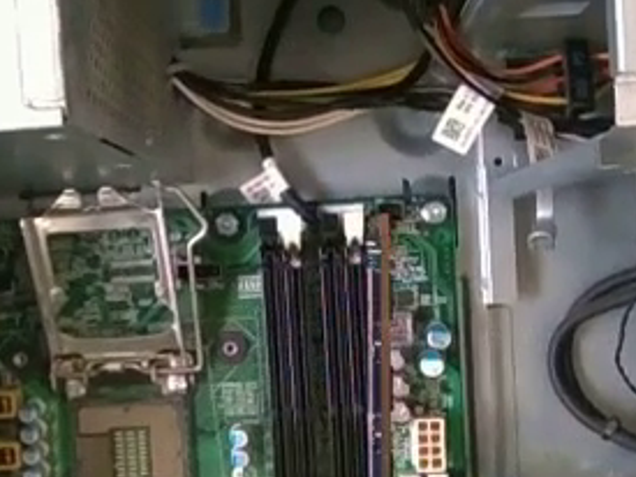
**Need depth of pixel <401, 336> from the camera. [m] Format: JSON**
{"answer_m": 0.320}

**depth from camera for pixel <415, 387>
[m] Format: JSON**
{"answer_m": 0.314}

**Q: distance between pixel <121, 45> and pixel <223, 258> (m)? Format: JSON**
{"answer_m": 0.104}

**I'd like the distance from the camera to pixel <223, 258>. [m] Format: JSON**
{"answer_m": 0.322}

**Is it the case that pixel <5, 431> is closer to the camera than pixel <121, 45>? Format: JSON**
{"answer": false}

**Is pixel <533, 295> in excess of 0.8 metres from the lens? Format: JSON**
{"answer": false}

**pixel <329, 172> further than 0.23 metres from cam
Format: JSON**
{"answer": true}

